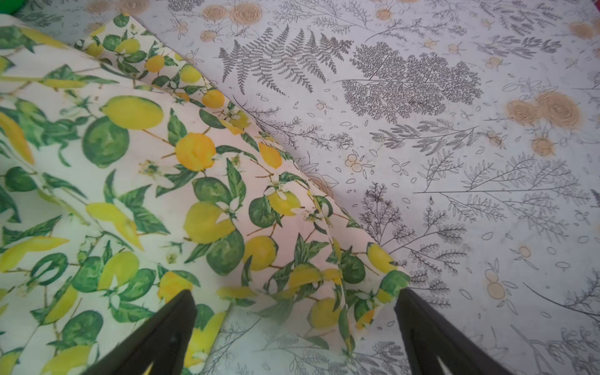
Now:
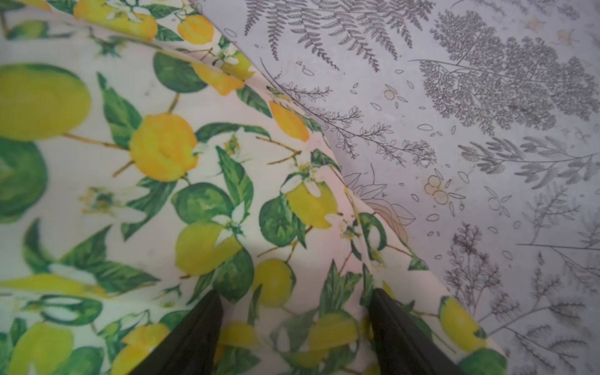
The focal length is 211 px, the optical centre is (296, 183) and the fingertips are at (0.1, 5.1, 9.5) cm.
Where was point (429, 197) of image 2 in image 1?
[348, 168]
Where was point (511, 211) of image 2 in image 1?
[409, 172]
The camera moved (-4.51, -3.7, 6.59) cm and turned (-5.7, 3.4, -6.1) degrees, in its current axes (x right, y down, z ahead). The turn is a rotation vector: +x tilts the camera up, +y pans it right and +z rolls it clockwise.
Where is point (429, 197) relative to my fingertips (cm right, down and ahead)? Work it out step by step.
Match in image 1: (348, 168)
Lens distortion: small
Corrected for the turn = (348, 168) rotated by (5.7, -3.4, 6.1) degrees = (338, 152)
Shift in x = 338 − 429 = -91 px
Pixels from centre = 338 − 296 = 42 px
Depth = (focal length × move right − pixels from centre × move ahead) ÷ shift = (211 × (-4.51) − 42 × 6.59) ÷ (-91) = (-951.61 − 276.78) ÷ (-91) = -1228.39 ÷ (-91) = 13.5 cm
Right of the camera = (x − centre x) × depth ÷ focal length = (429 − 296) × 13.5 ÷ 211 = 8.5 cm
Down from the camera = (y − centre y) × depth ÷ focal length = (197 − 183) × 13.5 ÷ 211 = 0.9 cm
Offset = (right, down, depth) − fingertips = (8.5, 0.9, 13.5) − (0.1, 5.1, 9.5) = (8.4, -4.2, 4.0) cm
Would the fingertips close on that exact spot? no
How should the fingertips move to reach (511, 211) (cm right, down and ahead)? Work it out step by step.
Match in image 1: (409, 172)
Lens distortion: small
Corrected for the turn = (409, 172) rotated by (5.7, -3.4, 6.1) degrees = (396, 163)
Shift in x = 396 − 511 = -115 px
Pixels from centre = 396 − 296 = 100 px
Depth = (focal length × move right − pixels from centre × move ahead) ÷ shift = (211 × (-4.51) − 100 × 6.59) ÷ (-115) = (-951.61 − 659) ÷ (-115) = -1610.61 ÷ (-115) = 14.0 cm
Right of the camera ≈ 14.4 cm
Down from the camera ≈ 1.7 cm
Offset = (right, down, depth) − fingertips = (14.4, 1.7, 14.0) − (0.1, 5.1, 9.5) = (14.3, -3.4, 4.5) cm
Would the fingertips close on that exact spot? no
